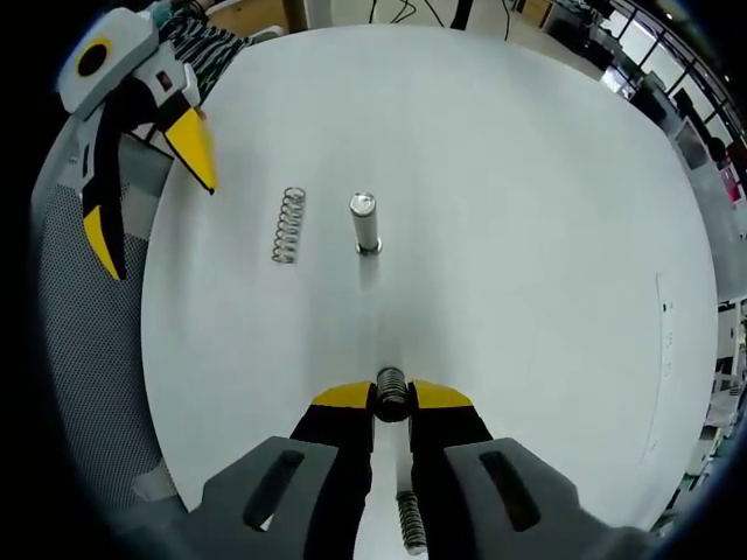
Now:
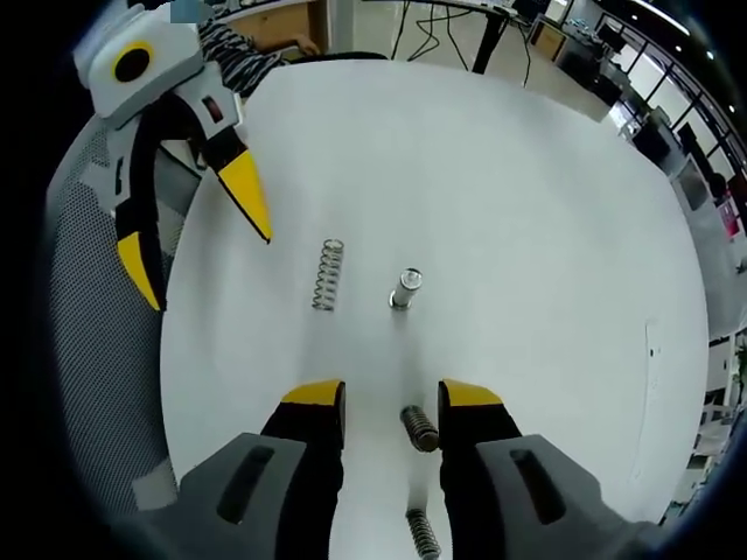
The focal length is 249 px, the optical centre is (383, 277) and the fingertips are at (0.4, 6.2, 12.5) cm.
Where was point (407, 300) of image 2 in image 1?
[376, 242]
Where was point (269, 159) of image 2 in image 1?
[234, 130]
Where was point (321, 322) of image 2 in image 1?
[283, 276]
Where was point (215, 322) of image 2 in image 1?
[185, 295]
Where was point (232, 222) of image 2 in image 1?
[200, 194]
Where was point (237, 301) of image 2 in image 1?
[203, 269]
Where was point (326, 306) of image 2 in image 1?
[288, 258]
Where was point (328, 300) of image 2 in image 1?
[289, 251]
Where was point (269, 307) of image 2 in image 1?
[232, 268]
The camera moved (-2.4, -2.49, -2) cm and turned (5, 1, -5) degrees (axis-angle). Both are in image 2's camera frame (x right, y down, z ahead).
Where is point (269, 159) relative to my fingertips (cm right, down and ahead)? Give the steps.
In image 1: (234, 130)
Lens distortion: too large to triangulate
Depth by eye ≈ 21.9 cm
Right of the camera ≈ -11.9 cm
Down from the camera ≈ -12.3 cm
From the fingertips = (right, down, depth) − fingertips = (-11.9, -12.3, 21.9) − (0.4, 6.2, 12.5) = (-12.3, -18.5, 9.4) cm
Is that point where the fingertips would close? no
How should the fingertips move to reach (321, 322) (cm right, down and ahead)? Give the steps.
In image 1: (283, 276)
Lens distortion: small
Without the rotation = (283, 276) rotated by (-5, -1, 5) degrees = (277, 289)
Shift in x = 277 − 321 = -44 px
Pixels from centre = 277 − 383 = -106 px
Depth = (focal length × move right − pixels from centre × move ahead) ÷ shift = (249 × (-2.4) − (-106) × (-2)) ÷ (-44) = (-597.6 − 212) ÷ (-44) = -809.6 ÷ (-44) = 18.4 cm
Right of the camera ≈ -4.7 cm
Down from the camera ≈ 3.5 cm
From the fingertips = (right, down, depth) − fingertips = (-4.7, 3.5, 18.4) − (0.4, 6.2, 12.5) = (-5.1, -2.7, 5.9) cm
Is that point where the fingertips would close? no
